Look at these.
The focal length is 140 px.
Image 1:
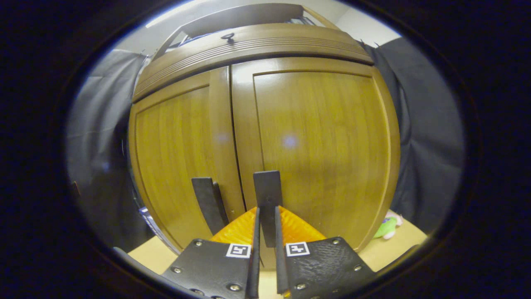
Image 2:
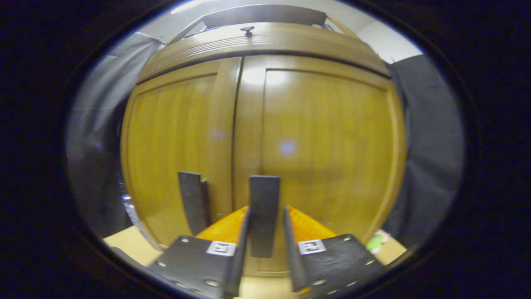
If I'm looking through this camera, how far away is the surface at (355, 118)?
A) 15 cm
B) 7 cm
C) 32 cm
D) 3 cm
A
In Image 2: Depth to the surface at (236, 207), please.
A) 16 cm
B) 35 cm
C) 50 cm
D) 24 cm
A
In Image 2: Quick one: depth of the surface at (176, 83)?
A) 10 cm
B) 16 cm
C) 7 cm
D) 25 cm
B
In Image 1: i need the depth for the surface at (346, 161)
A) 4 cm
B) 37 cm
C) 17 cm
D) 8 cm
C
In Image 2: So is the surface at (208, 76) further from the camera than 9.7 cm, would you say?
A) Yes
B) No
A
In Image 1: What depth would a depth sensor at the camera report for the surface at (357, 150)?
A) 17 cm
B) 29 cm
A
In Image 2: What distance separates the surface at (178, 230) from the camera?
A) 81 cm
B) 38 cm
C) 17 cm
C
